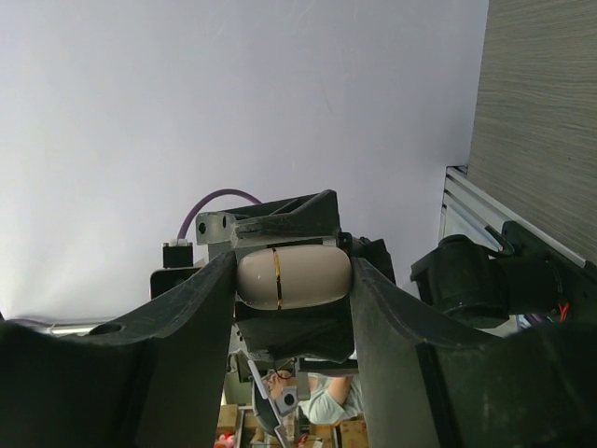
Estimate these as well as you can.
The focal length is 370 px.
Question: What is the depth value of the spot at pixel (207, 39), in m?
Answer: about 0.564 metres

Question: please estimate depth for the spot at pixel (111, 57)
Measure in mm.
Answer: about 569 millimetres

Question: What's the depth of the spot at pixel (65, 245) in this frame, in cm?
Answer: about 70.4 centimetres

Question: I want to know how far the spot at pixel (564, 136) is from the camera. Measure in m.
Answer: about 0.367 metres

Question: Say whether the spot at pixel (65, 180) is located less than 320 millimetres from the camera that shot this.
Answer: nope

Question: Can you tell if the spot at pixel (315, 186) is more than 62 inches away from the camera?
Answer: nope

